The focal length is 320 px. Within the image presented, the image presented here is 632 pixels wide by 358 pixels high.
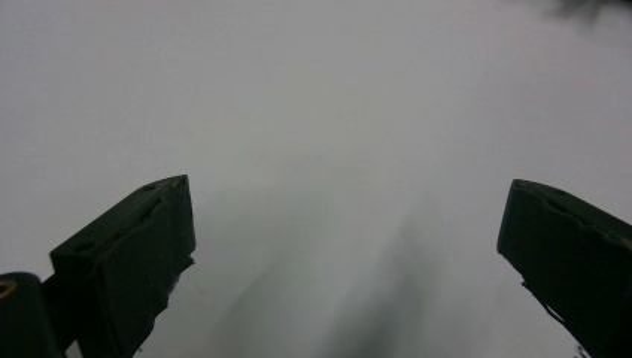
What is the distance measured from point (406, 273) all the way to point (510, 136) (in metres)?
0.12

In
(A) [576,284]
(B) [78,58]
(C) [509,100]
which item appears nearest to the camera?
(A) [576,284]

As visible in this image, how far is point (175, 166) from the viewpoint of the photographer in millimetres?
152

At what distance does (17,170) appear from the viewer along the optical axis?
0.14 metres

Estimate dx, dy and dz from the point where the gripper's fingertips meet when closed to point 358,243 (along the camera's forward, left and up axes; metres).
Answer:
(0.027, -0.009, -0.021)

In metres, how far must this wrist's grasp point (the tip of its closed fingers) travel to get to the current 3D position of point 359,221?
0.04

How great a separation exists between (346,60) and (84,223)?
0.589ft

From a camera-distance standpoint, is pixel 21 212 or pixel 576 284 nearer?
pixel 576 284

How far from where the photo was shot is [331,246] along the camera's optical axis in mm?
138

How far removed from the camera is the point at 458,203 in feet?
0.53

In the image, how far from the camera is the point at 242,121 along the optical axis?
175mm

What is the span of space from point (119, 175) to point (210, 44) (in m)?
0.12

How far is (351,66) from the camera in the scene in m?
0.22

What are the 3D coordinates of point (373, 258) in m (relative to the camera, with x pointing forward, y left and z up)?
(0.137, -0.024, -0.034)

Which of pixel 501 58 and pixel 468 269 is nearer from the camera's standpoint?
pixel 468 269

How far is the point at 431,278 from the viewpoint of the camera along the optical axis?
0.14 m

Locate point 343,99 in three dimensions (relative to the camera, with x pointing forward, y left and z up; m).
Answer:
(0.199, -0.017, 0.049)

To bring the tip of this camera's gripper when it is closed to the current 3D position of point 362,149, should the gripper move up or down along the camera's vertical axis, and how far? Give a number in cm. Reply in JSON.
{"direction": "up", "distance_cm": 2.3}

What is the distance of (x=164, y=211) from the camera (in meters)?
0.08

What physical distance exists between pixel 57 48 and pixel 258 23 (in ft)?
0.42

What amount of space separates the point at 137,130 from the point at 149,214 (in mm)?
110

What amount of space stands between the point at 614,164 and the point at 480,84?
0.10m

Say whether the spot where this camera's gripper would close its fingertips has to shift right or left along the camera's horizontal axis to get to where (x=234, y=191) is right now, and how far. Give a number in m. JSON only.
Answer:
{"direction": "left", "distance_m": 0.047}

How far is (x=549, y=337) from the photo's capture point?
0.13 meters

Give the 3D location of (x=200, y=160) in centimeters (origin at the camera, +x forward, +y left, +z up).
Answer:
(15.6, 5.6, 0.9)

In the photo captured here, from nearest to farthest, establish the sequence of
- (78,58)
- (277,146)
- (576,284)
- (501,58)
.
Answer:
(576,284), (277,146), (78,58), (501,58)
